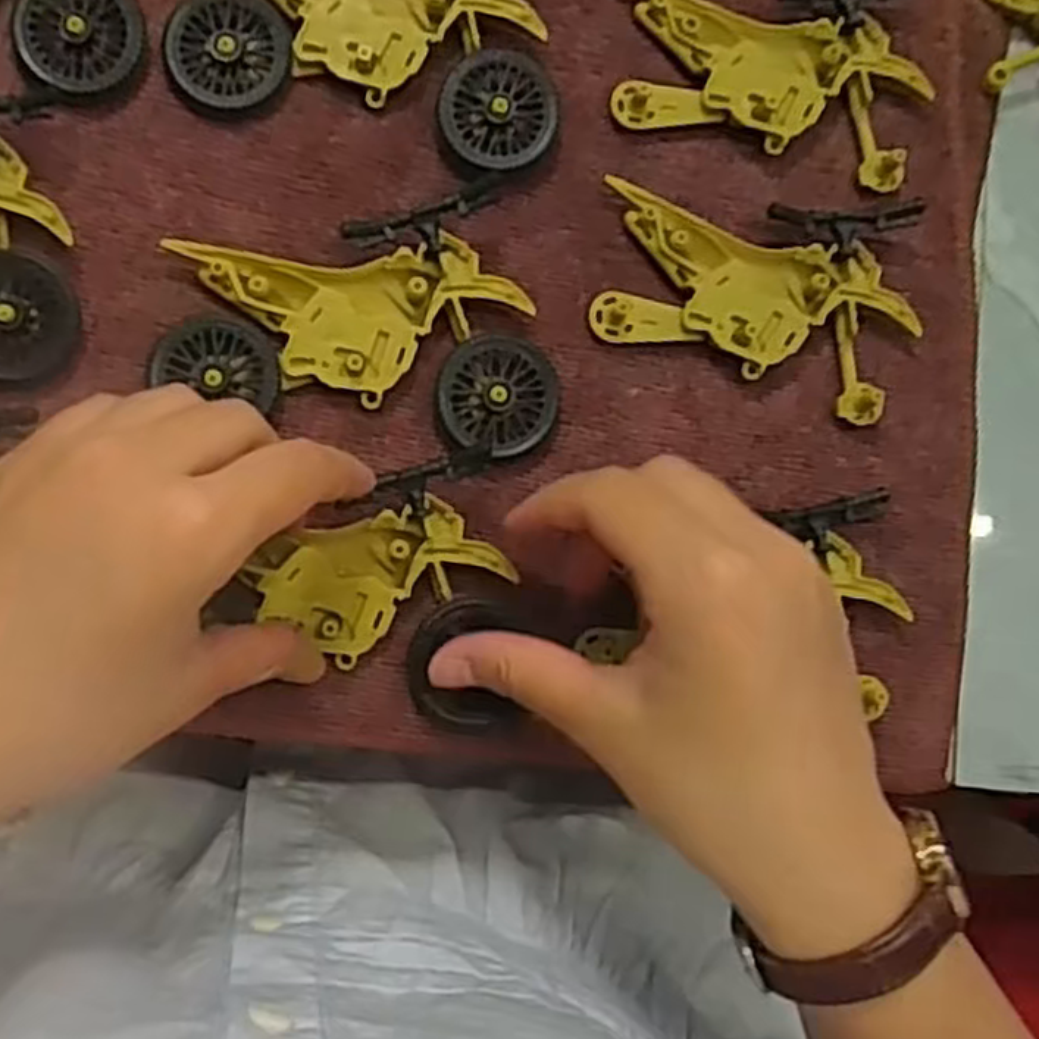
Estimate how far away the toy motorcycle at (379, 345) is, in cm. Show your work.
Edge pixels: (159, 244), (558, 389)
Actual span ≈ 12.8 cm
Apparent span = √((558 − 159)² + (389 − 244)²) = 425 px
Focal length ≈ 1050 px
Distance = focal length × actual span / apparent span = 1050 × 12.8 / 425 = 31.6 cm
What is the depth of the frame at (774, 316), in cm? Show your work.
Edge pixels: (624, 228), (921, 329)
Actual span ≈ 9.9 cm
Apparent span = √((921 − 624)² + (329 − 228)²) = 314 px
Distance = focal length × actual span / apparent span = 1050 × 9.9 / 314 = 33.1 cm
